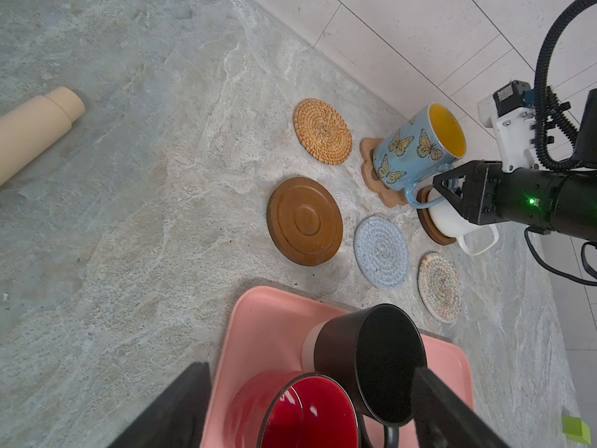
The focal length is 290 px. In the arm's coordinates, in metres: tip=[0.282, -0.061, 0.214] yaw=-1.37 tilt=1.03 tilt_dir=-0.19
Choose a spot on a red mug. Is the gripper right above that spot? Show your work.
Red mug: at (289, 412)
Going straight down, the gripper lands at: (182, 368)
Error right in the picture: about 0.103 m
Error up in the picture: about -0.038 m
Picture right, in the arm's axes = (cos(yaw), sin(yaw)) = (cos(-1.37), sin(-1.37)) = (0.199, -0.980)
Picture up, in the arm's axes = (-sin(yaw), cos(yaw)) = (0.980, 0.199)
Move = error right * picture right + error up * picture up = 0.103 * (0.199, -0.980) + (-0.038) * (0.980, 0.199) = (-0.017, -0.109) m
New position = tip + move = (0.282, -0.061) + (-0.017, -0.109) = (0.265, -0.170) m
Distance to move = sqrt((-0.017)^2 + (-0.109)^2) = 0.110 m
Lined up (within 0.02 m)? 0.110 >= 0.02, so no
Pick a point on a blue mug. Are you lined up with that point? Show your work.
Blue mug: at (423, 147)
Going straight down, the gripper lands at: (182, 368)
Error right in the picture: about 0.251 m
Error up in the picture: about 0.251 m
Picture right, in the arm's axes = (cos(yaw), sin(yaw)) = (cos(-1.37), sin(-1.37)) = (0.199, -0.980)
Picture up, in the arm's axes = (-sin(yaw), cos(yaw)) = (0.980, 0.199)
Move = error right * picture right + error up * picture up = 0.251 * (0.199, -0.980) + 0.251 * (0.980, 0.199) = (0.296, -0.196) m
New position = tip + move = (0.282, -0.061) + (0.296, -0.196) = (0.578, -0.257) m
Distance to move = sqrt(0.296^2 + (-0.196)^2) = 0.355 m
Lined up (within 0.02 m)? 0.355 >= 0.02, so no
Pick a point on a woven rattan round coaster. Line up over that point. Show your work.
Woven rattan round coaster: at (324, 135)
Going straight down, the gripper lands at: (182, 368)
Error right in the picture: about 0.150 m
Error up in the picture: about 0.296 m
Picture right, in the arm's axes = (cos(yaw), sin(yaw)) = (cos(-1.37), sin(-1.37)) = (0.199, -0.980)
Picture up, in the arm's axes = (-sin(yaw), cos(yaw)) = (0.980, 0.199)
Move = error right * picture right + error up * picture up = 0.150 * (0.199, -0.980) + 0.296 * (0.980, 0.199) = (0.320, -0.088) m
New position = tip + move = (0.282, -0.061) + (0.320, -0.088) = (0.602, -0.149) m
Distance to move = sqrt(0.320^2 + (-0.088)^2) = 0.332 m
Already lined up (within 0.02 m)? 0.332 >= 0.02, so no
